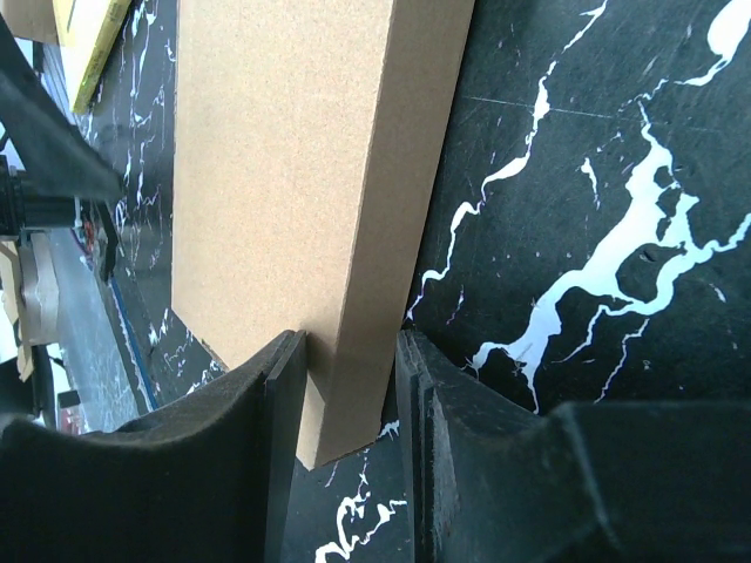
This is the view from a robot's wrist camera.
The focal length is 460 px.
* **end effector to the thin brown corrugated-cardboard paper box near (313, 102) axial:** 0.04 meters.
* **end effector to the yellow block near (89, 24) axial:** 0.32 meters.
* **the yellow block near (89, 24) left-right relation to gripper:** Left.
